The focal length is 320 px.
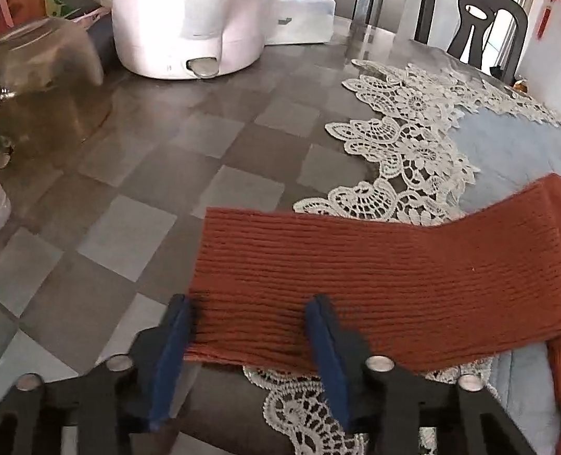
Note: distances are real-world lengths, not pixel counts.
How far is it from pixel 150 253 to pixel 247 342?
61 millimetres

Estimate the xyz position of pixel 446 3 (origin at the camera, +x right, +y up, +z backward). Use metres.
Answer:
(0.555, 0.698, -0.733)

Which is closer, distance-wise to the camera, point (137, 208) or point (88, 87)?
point (137, 208)

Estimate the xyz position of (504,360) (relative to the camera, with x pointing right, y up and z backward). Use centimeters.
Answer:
(11.3, -6.6, -12.1)

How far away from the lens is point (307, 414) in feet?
0.345

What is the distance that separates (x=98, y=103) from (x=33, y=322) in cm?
16.4

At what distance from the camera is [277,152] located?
7.59 inches

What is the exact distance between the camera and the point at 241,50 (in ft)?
0.777

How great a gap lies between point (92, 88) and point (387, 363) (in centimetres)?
23.2

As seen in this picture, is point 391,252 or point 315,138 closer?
point 391,252

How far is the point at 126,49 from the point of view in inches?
8.35

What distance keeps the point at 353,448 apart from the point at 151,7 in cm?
27.6

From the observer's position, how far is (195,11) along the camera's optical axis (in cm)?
16.3

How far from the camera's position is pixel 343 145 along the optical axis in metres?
0.206

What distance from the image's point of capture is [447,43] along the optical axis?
2.715 ft

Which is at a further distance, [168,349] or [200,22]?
[200,22]

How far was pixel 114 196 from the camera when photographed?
0.154 metres

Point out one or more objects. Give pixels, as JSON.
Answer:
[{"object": "glass bowl", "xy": [43, 80]}]
